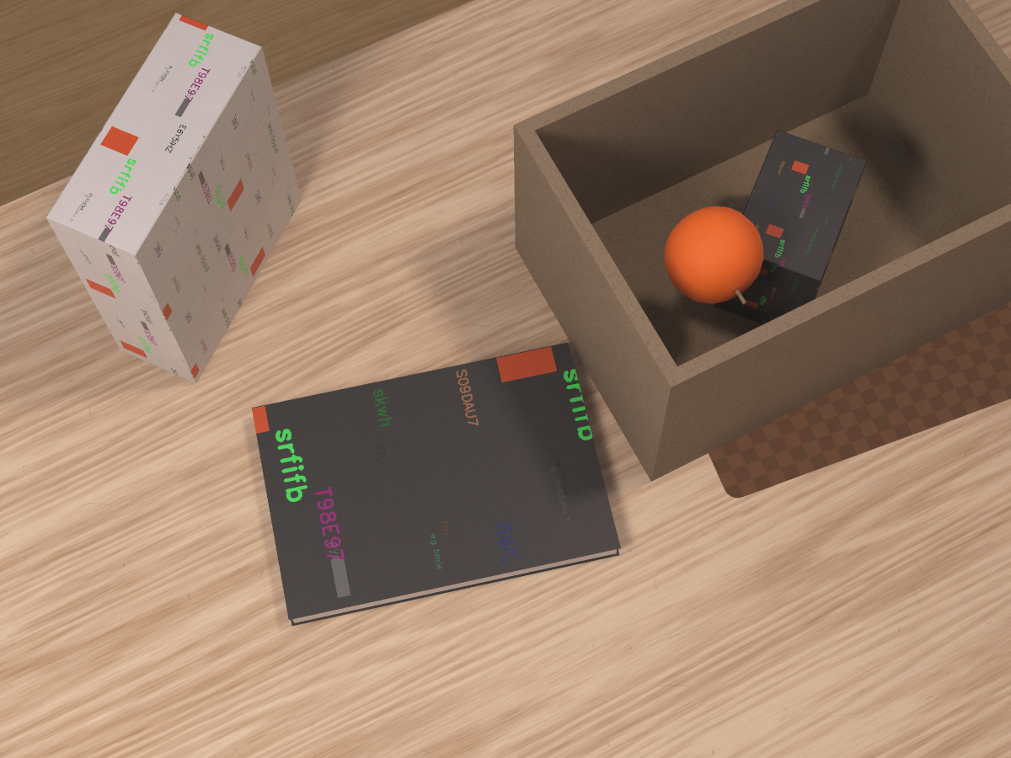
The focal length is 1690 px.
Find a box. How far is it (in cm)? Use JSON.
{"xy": [180, 197], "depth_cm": 102.1}
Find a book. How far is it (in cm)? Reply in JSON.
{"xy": [432, 483], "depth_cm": 112.9}
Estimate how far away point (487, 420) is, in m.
1.146
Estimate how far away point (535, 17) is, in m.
1.289
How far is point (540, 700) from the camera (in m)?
1.091
